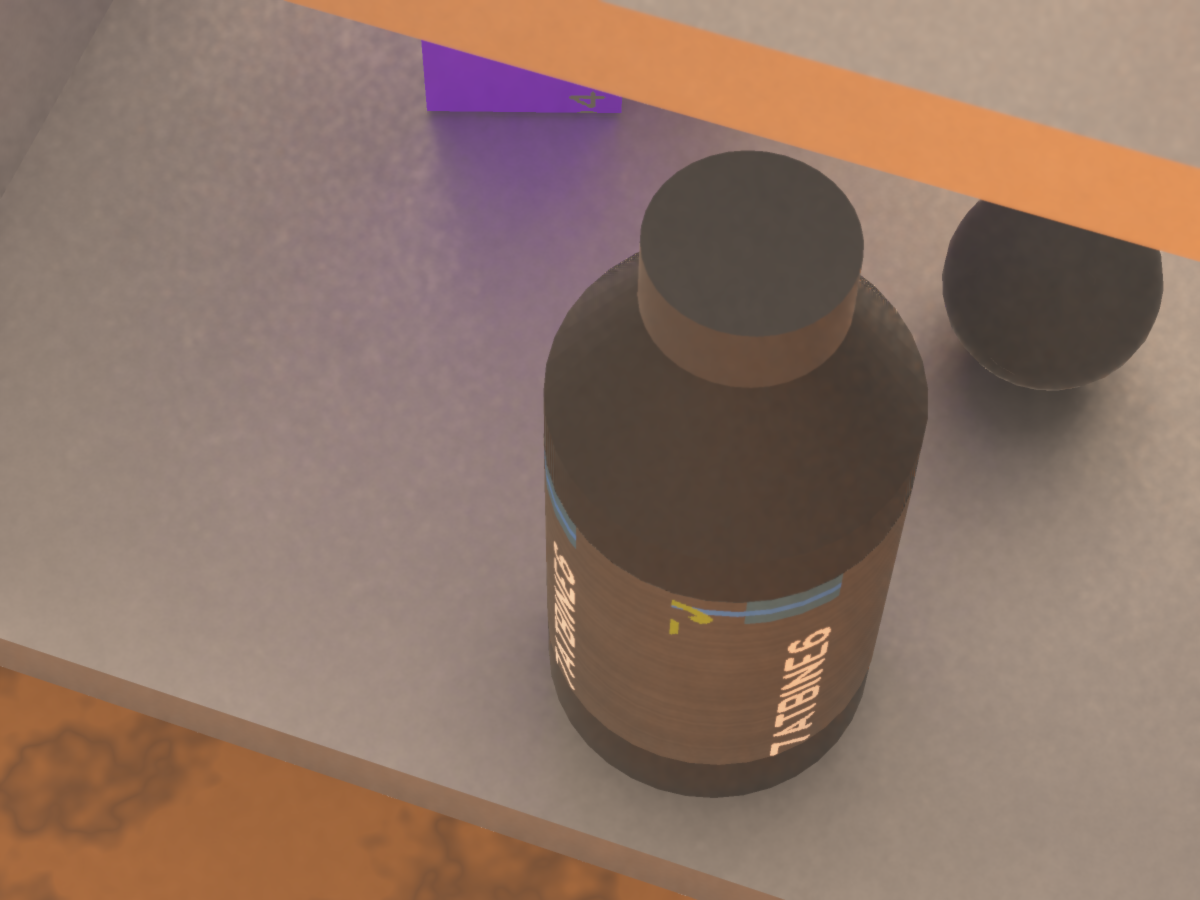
how far the bottle at (727, 480) from the ball at (1047, 297)
11.6 centimetres
Depth reading at pixel (438, 746)?
44.5 centimetres
How much distance lies between pixel (63, 863) and pixel (2, 601), point to point?
4.8 centimetres
What's the camera depth reading for pixel (864, 270)?
49.4 centimetres
What is the depth separation between the bottle at (727, 480) and the ball at (1047, 297), the farther of the two?
9.3 centimetres
what is distance of pixel (420, 46) to the camera
52.0 centimetres
Taking pixel (823, 268) as the closer one, how much farther is pixel (2, 601)?
11.7 centimetres
